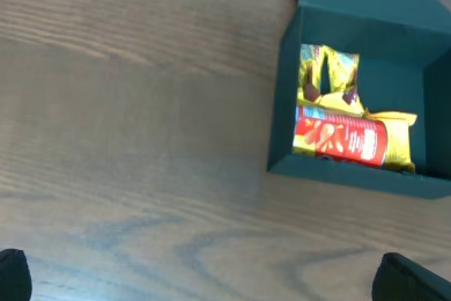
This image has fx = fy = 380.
<question>Quick one: fingertip distance to the box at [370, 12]? Report lengths in cm. Roughly is fine.</question>
<answer>About 43 centimetres</answer>
